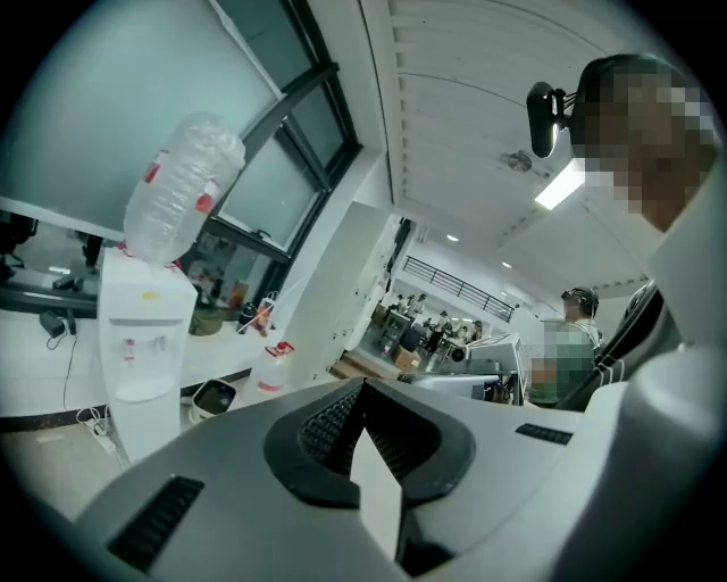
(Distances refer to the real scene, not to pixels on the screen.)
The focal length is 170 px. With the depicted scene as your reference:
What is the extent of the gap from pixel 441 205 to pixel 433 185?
1.351 feet

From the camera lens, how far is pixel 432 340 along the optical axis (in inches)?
191.60

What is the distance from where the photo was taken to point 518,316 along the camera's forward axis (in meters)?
5.347

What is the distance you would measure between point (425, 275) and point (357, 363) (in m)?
5.443

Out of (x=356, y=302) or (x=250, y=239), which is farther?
(x=356, y=302)

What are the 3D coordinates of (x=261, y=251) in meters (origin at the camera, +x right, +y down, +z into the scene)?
(-0.810, -0.329, 1.254)

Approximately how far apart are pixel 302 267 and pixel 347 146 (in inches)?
60.30

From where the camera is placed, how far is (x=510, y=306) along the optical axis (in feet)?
18.199

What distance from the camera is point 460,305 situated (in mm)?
6172

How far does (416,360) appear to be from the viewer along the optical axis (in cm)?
255.3

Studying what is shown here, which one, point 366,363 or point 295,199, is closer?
point 295,199

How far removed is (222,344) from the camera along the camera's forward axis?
0.906 meters

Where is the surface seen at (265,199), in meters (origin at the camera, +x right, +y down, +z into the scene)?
(-0.729, -0.701, 1.100)

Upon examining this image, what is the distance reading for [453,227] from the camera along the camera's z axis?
8.368ft

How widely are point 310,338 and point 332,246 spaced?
0.850m

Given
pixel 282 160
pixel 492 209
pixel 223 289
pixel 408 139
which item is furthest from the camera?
pixel 492 209

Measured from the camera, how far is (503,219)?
1909mm

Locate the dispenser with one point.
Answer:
(140,347)
